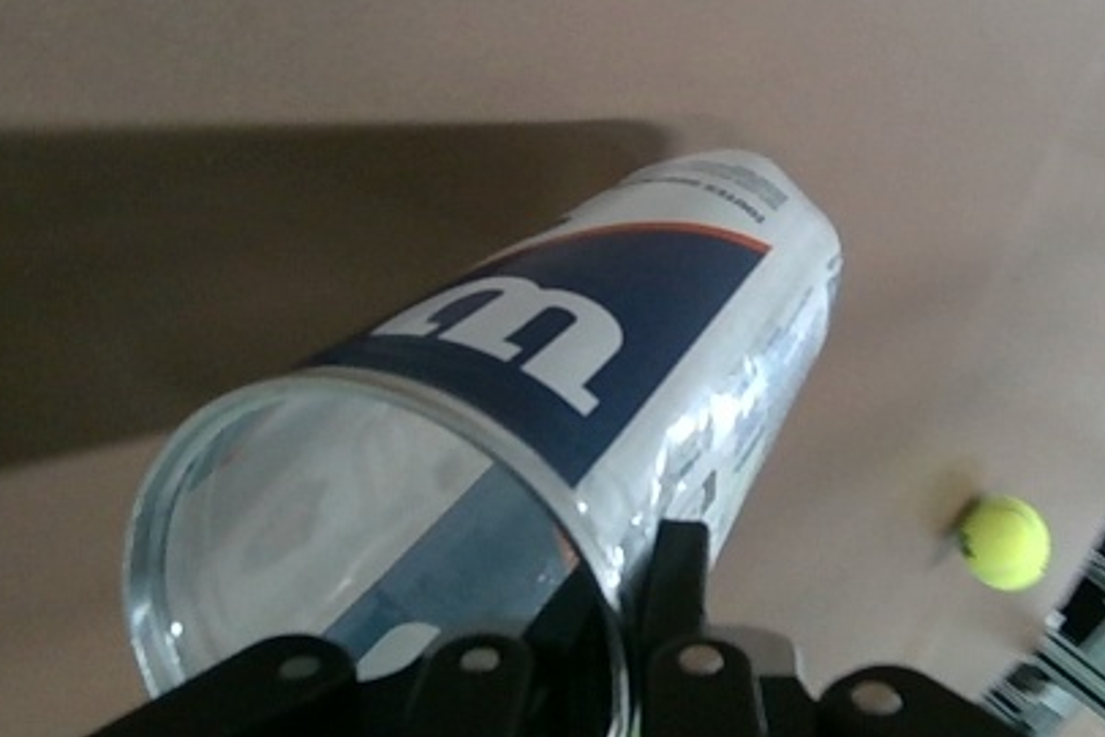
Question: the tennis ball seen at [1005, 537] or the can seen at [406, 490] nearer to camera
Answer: can

